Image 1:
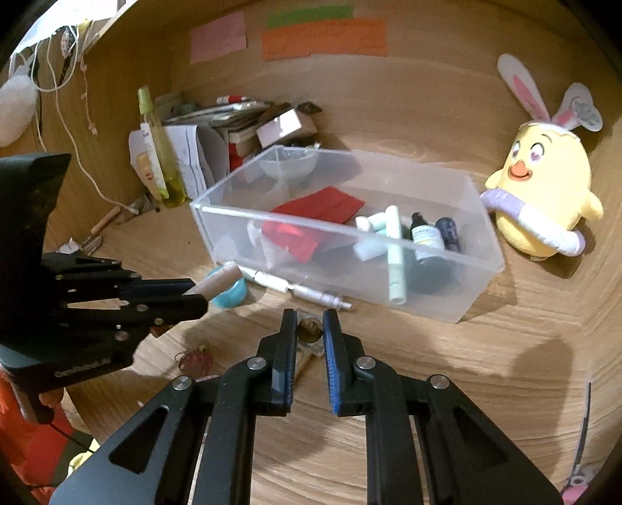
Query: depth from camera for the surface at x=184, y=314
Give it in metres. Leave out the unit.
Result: 0.14
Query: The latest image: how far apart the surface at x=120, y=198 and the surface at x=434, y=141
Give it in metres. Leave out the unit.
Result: 0.60
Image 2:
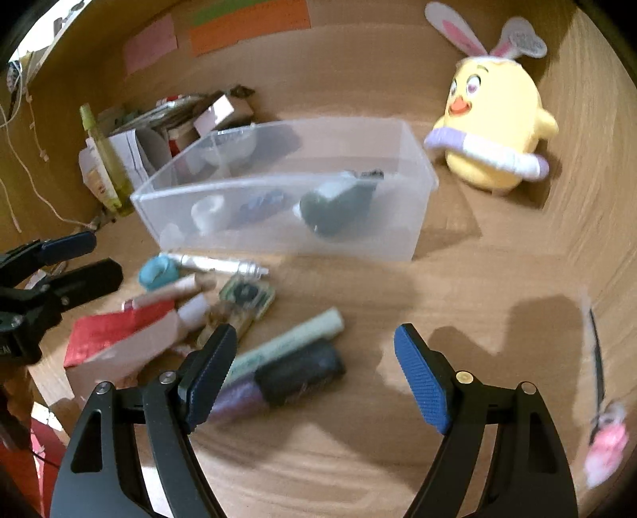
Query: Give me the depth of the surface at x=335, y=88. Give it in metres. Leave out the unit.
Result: 0.31
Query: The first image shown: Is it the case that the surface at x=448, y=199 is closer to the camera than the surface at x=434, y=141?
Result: yes
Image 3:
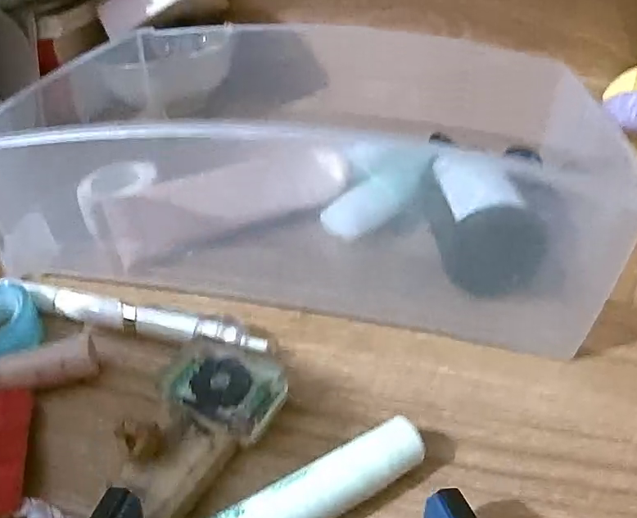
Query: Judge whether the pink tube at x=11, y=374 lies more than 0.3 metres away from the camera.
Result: no
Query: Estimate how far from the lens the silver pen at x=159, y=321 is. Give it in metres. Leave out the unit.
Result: 0.18
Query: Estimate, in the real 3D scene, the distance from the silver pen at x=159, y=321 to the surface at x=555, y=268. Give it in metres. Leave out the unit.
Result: 0.14
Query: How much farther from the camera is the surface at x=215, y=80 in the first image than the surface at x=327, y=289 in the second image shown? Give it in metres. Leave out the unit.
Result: 0.18
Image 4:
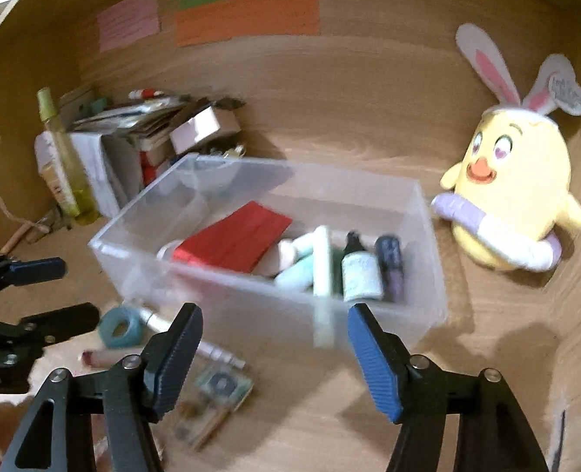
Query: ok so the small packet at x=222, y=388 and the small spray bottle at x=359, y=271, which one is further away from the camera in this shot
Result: small spray bottle
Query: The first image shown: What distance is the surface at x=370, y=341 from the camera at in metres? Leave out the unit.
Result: 0.17
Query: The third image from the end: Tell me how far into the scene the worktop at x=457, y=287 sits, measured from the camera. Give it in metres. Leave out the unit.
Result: 0.17
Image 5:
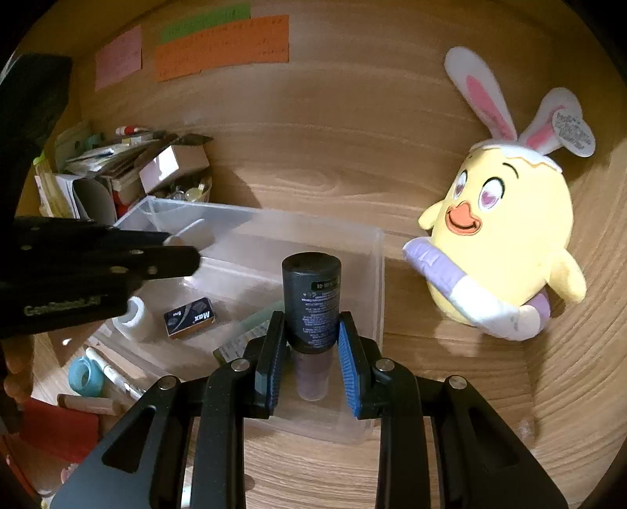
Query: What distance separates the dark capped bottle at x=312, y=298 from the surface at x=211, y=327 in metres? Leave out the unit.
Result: 0.15
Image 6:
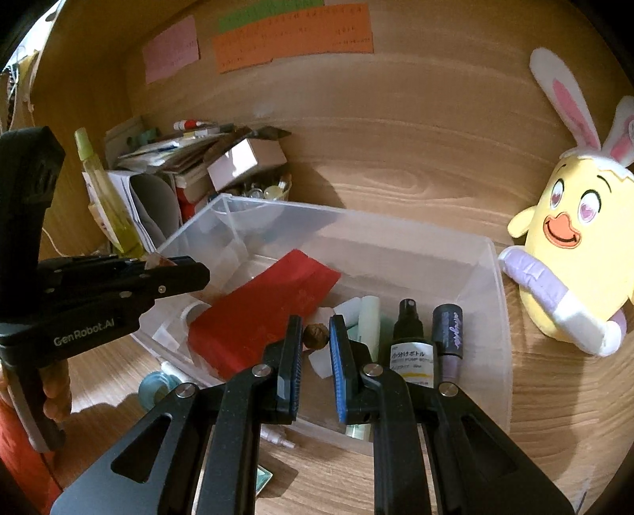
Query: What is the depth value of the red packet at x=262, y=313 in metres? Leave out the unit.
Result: 0.17
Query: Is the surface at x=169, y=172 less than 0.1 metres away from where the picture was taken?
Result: no
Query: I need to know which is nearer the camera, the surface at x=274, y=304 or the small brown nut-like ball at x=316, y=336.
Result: small brown nut-like ball at x=316, y=336
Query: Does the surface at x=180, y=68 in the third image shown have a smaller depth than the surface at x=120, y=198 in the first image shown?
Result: yes
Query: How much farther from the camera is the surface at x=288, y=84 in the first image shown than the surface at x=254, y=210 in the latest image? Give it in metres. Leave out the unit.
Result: 0.10
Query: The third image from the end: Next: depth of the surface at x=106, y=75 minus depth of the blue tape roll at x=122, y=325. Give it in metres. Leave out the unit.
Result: 0.14
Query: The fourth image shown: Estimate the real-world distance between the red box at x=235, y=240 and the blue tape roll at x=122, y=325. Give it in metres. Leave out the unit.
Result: 0.13
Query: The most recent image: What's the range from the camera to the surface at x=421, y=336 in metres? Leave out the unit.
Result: 0.15
